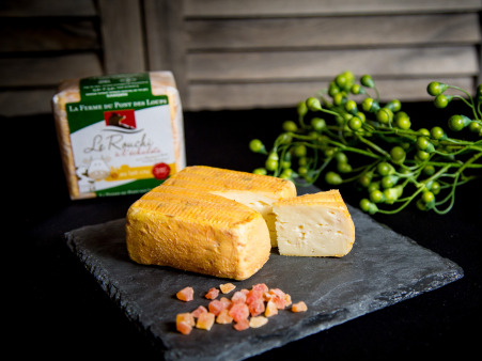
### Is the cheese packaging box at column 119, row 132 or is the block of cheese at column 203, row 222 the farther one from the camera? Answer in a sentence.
I'd go with the cheese packaging box.

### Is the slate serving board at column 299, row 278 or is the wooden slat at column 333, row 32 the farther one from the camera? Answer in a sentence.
I'd go with the wooden slat.

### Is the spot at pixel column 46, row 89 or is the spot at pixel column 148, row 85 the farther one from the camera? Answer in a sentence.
I'd go with the spot at pixel column 46, row 89.

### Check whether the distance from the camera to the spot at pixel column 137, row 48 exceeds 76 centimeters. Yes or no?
Yes

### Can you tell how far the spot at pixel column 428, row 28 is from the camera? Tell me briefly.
Maybe 112.4 centimeters.

